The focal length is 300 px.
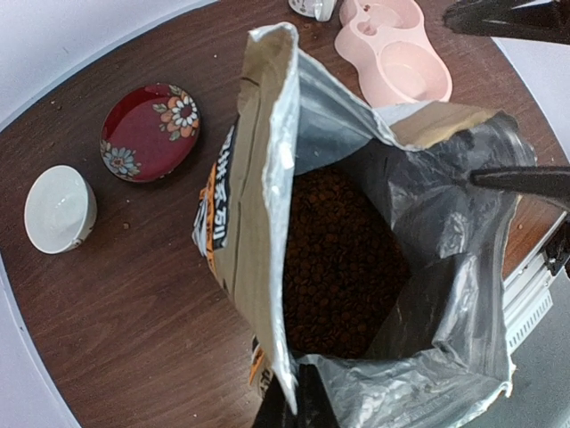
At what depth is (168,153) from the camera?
39.0cm

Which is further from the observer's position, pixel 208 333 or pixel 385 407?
pixel 208 333

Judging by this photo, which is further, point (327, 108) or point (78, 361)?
point (78, 361)

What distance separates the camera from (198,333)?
0.367 meters

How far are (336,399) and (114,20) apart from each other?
0.613m

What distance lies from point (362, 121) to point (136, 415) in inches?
18.52

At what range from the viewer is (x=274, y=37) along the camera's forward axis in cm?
8.7

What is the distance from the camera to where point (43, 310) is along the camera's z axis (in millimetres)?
342

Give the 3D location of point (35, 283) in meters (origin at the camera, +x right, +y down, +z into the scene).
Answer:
(-0.408, 0.095, 0.346)

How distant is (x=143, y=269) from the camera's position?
371 millimetres

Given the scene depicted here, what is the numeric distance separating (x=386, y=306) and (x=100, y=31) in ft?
2.034

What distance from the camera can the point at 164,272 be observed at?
37.4cm

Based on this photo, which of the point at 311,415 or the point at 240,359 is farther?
the point at 240,359

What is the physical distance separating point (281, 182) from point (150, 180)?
0.348 meters

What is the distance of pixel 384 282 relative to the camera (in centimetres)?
27.9

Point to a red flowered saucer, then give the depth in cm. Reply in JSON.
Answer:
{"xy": [150, 132], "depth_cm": 39.2}

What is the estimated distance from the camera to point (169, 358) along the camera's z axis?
1.172ft

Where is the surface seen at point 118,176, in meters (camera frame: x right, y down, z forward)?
(-0.245, -0.064, 0.368)
